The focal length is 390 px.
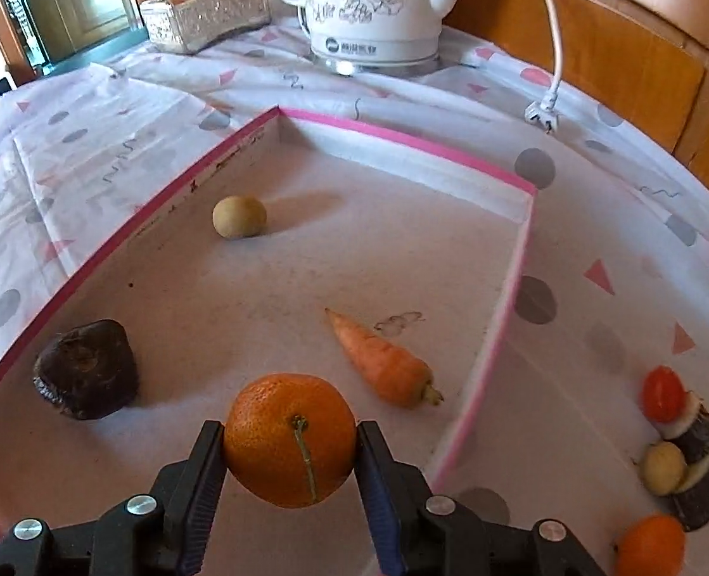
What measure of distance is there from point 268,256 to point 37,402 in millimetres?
149

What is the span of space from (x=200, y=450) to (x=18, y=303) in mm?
204

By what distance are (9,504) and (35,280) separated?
15.1cm

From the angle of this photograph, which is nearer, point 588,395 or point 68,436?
point 68,436

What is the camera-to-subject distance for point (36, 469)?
124 millimetres

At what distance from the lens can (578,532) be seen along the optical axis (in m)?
0.13

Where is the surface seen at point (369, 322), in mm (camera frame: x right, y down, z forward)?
(7, 16, 182)

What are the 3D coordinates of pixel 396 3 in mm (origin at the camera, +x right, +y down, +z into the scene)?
(54, -278, 306)

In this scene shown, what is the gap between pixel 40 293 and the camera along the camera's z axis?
0.620ft

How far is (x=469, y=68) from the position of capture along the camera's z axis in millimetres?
399

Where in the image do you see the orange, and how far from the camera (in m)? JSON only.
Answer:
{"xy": [291, 440], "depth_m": 0.095}

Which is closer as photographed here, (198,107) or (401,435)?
(401,435)

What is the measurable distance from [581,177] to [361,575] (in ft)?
0.93

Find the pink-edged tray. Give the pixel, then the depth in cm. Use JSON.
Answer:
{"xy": [507, 288], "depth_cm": 17.5}

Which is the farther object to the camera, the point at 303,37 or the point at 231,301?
the point at 303,37

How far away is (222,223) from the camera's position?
7.83 inches

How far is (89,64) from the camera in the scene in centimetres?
49.2

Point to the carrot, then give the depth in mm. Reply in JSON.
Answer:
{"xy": [383, 364], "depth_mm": 150}

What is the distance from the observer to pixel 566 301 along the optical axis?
0.20 m

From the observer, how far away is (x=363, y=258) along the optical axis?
20.6 centimetres
